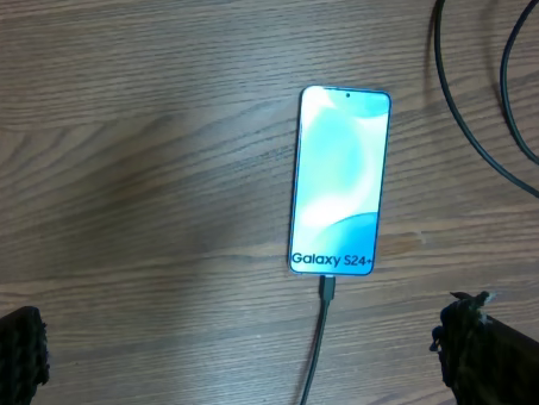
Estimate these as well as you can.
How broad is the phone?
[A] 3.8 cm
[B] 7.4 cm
[B]
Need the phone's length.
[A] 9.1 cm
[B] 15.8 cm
[B]
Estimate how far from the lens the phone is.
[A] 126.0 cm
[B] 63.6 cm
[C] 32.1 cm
[C]
